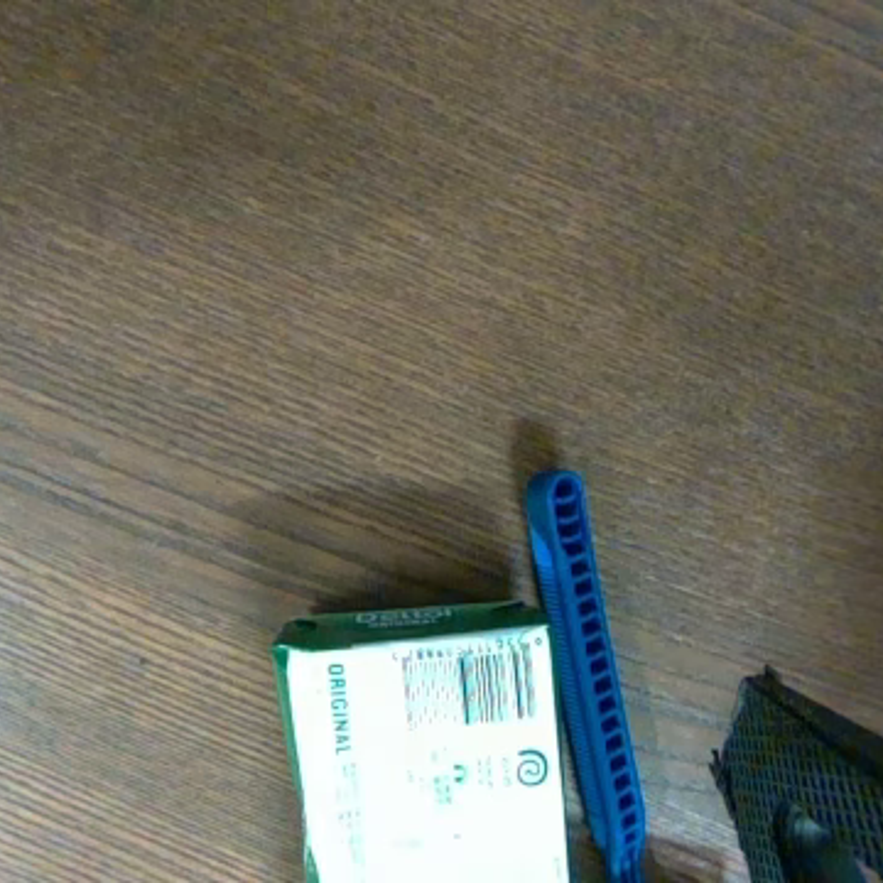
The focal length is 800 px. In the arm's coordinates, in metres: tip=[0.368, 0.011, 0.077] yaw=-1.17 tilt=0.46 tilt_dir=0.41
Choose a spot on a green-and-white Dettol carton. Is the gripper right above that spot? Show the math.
Green-and-white Dettol carton: pixel (420, 712)
Spot straight below the gripper: (345, 590)
Gap right in the image ~ 0.015 m
Gap up in the image ~ -0.018 m
Image right, in the arm's axes = (cos(yaw), sin(yaw)) = (cos(-1.17), sin(-1.17)) = (0.390, -0.921)
Image up, in the arm's axes = (-sin(yaw), cos(yaw)) = (0.921, 0.390)
Move = gap right * image right + gap up * image up = 0.015 * (0.390, -0.921) + (-0.018) * (0.921, 0.390) = (-0.011, -0.021) m
New position = tip + move = (0.368, 0.011) + (-0.011, -0.021) = (0.357, -0.010) m
Length of the move = sqrt((-0.011)**2 + (-0.021)**2) = 0.024 m
Lined up (within 0.02 m)? 0.024 >= 0.02, so no
